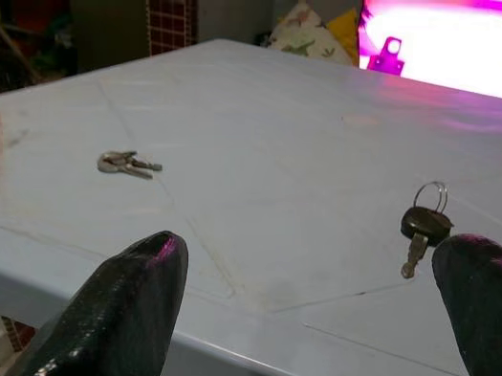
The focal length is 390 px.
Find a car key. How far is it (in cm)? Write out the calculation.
Position in the image: (425, 225)
Edges: (401, 230), (449, 230)
Size in pixels = 449 - 401 = 48 px
Physical size ~ 3.6 cm
Depth = focal length * physical size / size in pixels = 390 * 3.6 / 48 = 29.2 cm
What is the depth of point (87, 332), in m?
0.060
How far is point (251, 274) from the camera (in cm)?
23.5
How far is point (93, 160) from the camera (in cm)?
32.8
